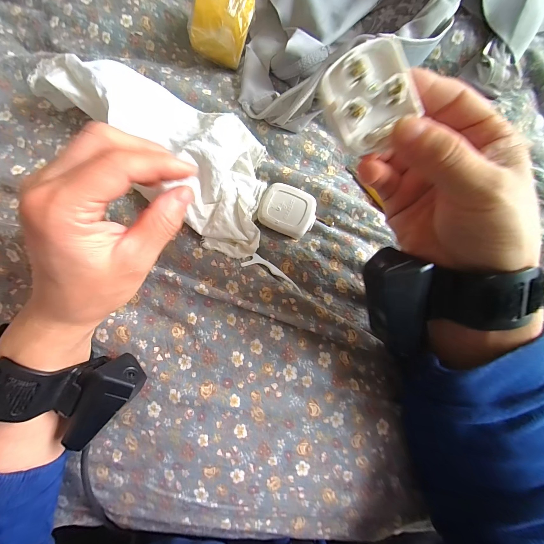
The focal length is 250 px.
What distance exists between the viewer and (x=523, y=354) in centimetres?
15.7

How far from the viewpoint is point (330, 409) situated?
0.215 m

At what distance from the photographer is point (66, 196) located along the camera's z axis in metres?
0.123

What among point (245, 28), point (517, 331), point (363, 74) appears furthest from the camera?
point (245, 28)

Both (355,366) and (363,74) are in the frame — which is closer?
(363,74)

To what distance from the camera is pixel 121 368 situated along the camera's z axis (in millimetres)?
193

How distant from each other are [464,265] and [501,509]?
0.177m

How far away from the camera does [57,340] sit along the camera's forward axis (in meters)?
0.163

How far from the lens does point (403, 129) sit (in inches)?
5.04

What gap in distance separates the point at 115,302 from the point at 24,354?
0.065 m

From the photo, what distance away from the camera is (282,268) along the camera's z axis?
235 millimetres

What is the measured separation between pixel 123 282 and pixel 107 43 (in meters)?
0.279

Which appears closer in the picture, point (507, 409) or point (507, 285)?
point (507, 285)

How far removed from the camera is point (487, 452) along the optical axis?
172mm

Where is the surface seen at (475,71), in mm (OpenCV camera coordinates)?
(203, -200, 252)

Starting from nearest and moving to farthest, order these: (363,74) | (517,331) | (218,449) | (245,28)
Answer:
(363,74), (517,331), (218,449), (245,28)

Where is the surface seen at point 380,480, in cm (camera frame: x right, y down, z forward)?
(9.7, 18.8, 22.8)

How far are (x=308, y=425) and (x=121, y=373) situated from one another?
0.155m

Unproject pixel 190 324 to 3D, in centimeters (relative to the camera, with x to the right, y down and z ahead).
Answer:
(-7.1, 4.6, 22.0)

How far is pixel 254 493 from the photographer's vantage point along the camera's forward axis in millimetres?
215

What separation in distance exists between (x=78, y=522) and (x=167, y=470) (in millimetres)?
126
